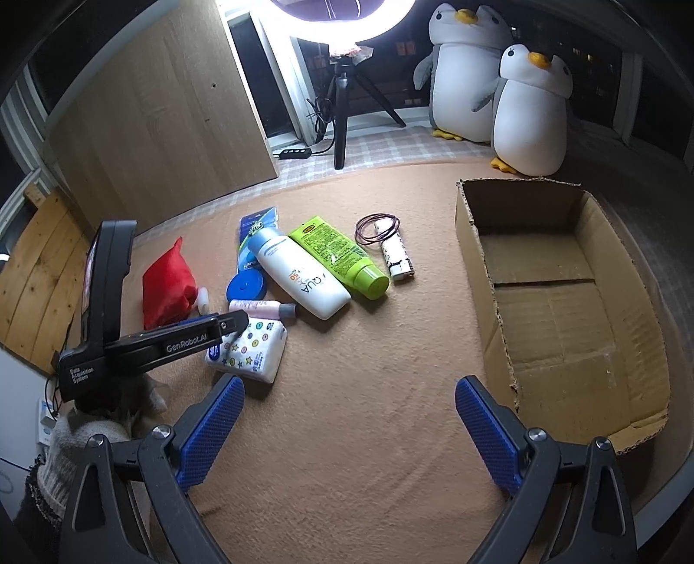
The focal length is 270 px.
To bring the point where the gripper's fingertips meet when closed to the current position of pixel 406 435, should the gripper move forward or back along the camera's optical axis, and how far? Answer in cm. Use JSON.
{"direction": "forward", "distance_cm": 6.0}

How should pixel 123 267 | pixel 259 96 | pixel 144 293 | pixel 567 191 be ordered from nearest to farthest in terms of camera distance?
1. pixel 123 267
2. pixel 567 191
3. pixel 144 293
4. pixel 259 96

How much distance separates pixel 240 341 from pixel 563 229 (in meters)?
0.385

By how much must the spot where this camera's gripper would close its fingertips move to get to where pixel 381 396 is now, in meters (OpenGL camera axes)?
(0.026, -0.042, -0.081)

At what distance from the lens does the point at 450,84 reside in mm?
305

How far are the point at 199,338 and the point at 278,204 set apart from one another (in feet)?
0.870

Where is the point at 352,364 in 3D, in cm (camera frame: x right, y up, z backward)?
(0.4, -5.5, -23.1)

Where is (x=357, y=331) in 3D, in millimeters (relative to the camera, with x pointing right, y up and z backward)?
(8, -28, -245)

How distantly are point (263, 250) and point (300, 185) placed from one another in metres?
0.164

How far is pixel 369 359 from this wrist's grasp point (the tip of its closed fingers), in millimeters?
102

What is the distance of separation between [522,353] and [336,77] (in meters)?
0.455

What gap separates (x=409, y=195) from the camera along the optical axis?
326 mm

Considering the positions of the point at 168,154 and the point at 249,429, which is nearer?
the point at 249,429

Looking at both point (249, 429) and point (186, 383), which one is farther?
point (186, 383)

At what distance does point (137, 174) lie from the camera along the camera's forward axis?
380 millimetres

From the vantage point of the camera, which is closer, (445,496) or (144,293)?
(445,496)

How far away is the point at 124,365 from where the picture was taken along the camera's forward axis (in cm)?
12.0

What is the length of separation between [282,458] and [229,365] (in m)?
0.097

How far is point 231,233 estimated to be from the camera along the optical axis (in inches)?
14.60

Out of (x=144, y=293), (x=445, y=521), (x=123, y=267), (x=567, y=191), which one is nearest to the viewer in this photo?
(x=123, y=267)

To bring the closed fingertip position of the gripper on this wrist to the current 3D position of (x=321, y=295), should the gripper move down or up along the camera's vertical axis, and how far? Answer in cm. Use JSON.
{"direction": "up", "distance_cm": 4.2}

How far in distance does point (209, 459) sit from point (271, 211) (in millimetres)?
345

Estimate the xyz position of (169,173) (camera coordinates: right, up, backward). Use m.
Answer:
(-0.350, 0.251, -0.394)

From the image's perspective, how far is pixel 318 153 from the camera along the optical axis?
0.443m

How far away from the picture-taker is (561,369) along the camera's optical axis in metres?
0.175

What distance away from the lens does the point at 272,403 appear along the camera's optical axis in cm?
22.6

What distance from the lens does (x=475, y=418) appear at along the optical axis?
90 millimetres
